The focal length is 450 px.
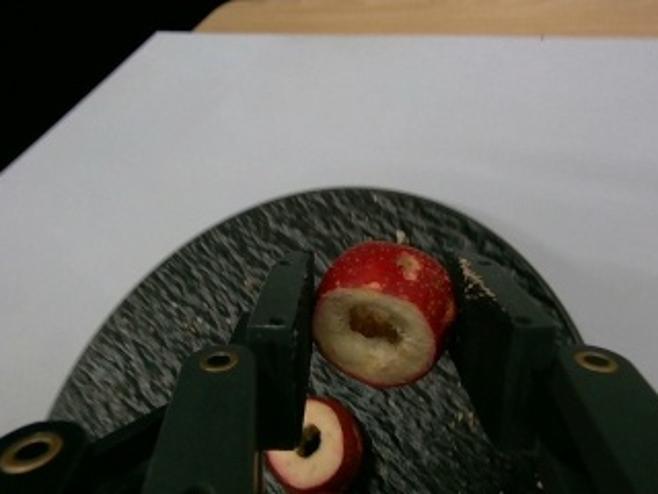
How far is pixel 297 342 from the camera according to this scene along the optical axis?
76mm

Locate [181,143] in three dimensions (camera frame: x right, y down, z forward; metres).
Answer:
(-0.109, -0.077, 0.336)

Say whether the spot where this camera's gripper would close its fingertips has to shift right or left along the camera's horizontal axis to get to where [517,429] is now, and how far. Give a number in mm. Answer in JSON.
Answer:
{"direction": "right", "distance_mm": 18}

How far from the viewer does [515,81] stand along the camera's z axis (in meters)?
0.240

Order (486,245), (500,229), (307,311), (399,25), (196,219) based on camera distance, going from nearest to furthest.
(307,311) → (486,245) → (500,229) → (196,219) → (399,25)

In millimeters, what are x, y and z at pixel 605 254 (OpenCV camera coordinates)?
(106, 3, 167)

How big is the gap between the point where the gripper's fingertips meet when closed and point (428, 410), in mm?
64

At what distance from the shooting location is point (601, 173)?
0.614ft

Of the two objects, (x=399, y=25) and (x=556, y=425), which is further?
(x=399, y=25)

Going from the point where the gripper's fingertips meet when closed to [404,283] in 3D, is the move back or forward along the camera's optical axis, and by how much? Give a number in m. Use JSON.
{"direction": "back", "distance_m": 0.028}

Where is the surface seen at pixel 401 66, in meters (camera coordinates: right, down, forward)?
(0.048, -0.117, 0.287)

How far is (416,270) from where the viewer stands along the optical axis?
0.087 m

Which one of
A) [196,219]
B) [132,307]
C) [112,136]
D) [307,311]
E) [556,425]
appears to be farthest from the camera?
[112,136]

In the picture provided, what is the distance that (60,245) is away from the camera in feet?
1.032

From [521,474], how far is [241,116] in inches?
11.29

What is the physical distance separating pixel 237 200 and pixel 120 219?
0.306 feet

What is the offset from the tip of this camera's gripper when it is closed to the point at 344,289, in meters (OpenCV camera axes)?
(-0.010, 0.002, -0.026)

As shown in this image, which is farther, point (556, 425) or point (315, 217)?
point (315, 217)

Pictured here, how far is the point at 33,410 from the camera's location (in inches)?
9.19

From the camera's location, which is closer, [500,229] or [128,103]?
[500,229]

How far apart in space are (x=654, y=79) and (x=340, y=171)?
16.0 cm

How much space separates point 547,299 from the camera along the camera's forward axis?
137 millimetres

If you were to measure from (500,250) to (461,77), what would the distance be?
5.61 inches

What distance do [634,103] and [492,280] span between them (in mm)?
177

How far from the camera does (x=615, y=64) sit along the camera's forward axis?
22.0cm

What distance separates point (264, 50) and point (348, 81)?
0.366ft

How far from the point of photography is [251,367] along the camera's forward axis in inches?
2.60
